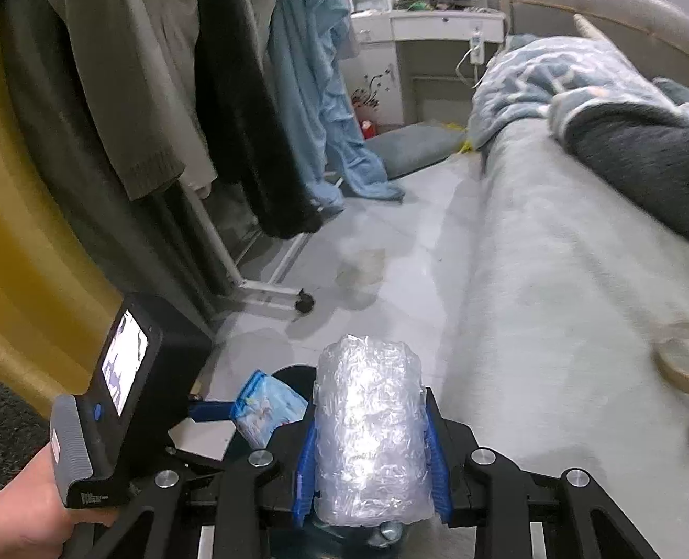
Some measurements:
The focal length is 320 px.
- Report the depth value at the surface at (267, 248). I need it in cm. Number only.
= 104.5
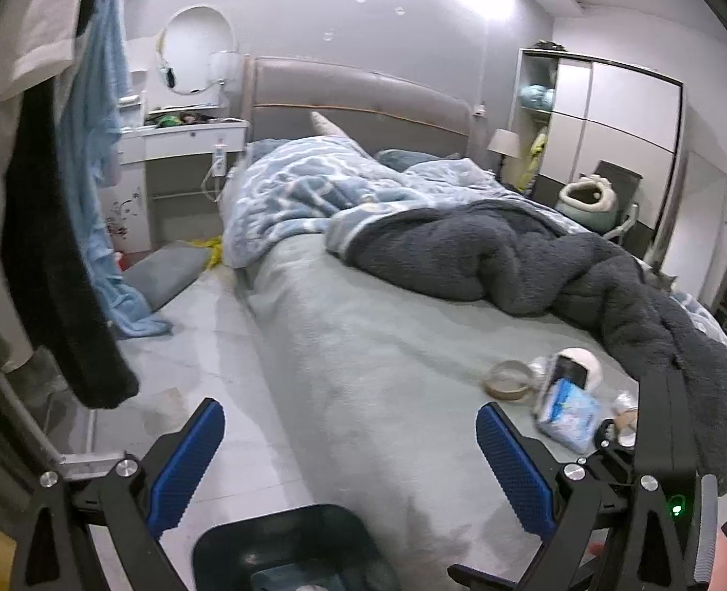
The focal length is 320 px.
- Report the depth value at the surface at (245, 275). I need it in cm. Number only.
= 95.3
